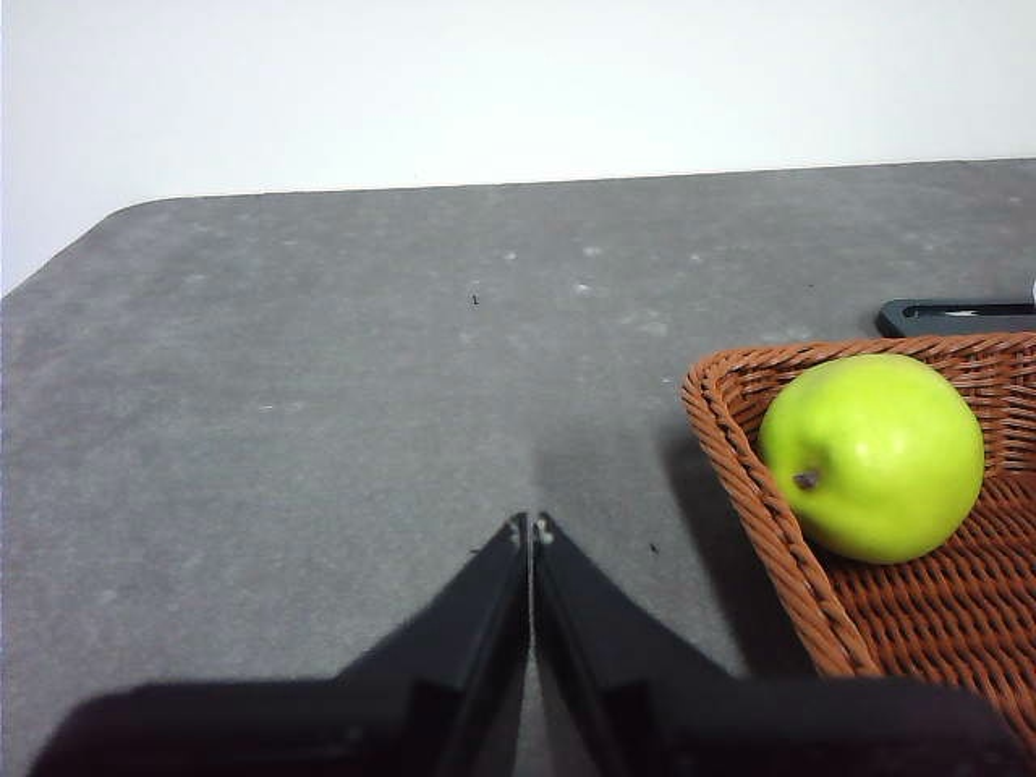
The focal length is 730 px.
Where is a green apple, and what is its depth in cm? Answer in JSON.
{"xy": [871, 452], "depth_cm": 23.4}
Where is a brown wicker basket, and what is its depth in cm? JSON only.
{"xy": [947, 615], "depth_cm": 25.0}
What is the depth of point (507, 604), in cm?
9.8
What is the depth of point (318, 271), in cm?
55.2
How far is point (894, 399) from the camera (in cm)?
24.4
